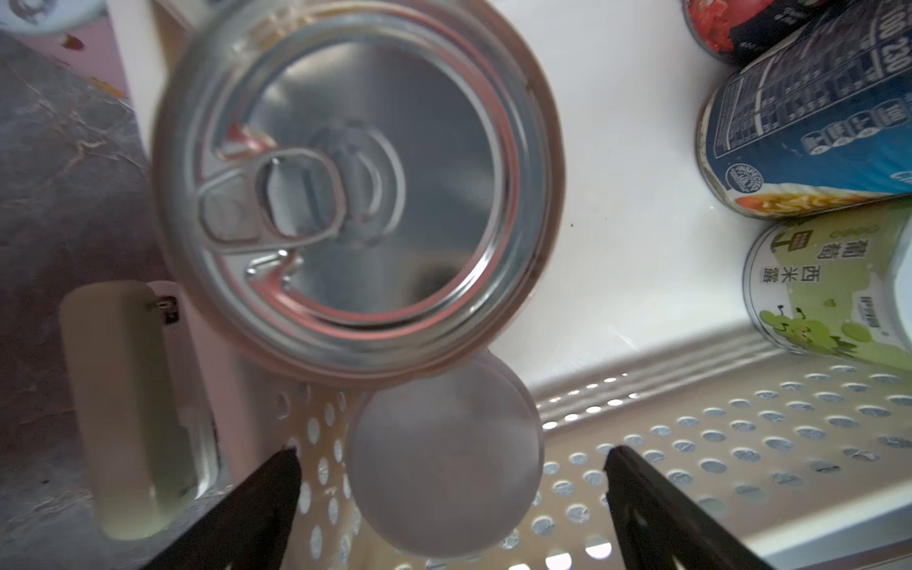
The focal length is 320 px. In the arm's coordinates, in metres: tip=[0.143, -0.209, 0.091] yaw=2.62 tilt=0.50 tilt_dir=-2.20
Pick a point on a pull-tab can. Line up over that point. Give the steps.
Pull-tab can: pixel (355, 188)
Where the gripper would land: (451, 449)
Gap right in the picture ≈ -0.024 m
Gap up in the picture ≈ 0.069 m
Picture right, in the arm's axes = (cos(yaw), sin(yaw)) = (cos(2.62), sin(2.62)) = (-0.867, 0.498)
Picture up, in the arm's axes = (-sin(yaw), cos(yaw)) = (-0.498, -0.867)
Move = gap right · picture right + gap up · picture up = -0.024 · (-0.867, 0.498) + 0.069 · (-0.498, -0.867) = (-0.014, -0.072) m
Goal = tip + move = (0.143, -0.209) + (-0.014, -0.072) = (0.129, -0.281) m
Distance to move = √((-0.014)² + (-0.072)²) = 0.073 m
Lined up before moving (within 0.02 m)? 0.073 ≥ 0.02, so no
